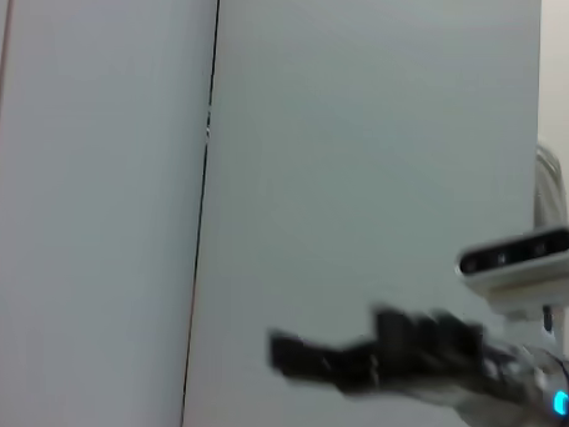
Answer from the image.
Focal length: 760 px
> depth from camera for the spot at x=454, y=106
34.5 in.
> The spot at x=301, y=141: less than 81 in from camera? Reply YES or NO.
YES.
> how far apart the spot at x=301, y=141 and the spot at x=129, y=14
10.3 in.
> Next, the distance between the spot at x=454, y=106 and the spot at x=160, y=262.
14.9 in.
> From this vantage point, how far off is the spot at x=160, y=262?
33.5 in.
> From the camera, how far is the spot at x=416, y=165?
34.7 in.
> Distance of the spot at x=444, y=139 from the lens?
34.4 in.
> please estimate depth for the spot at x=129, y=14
30.2 in.
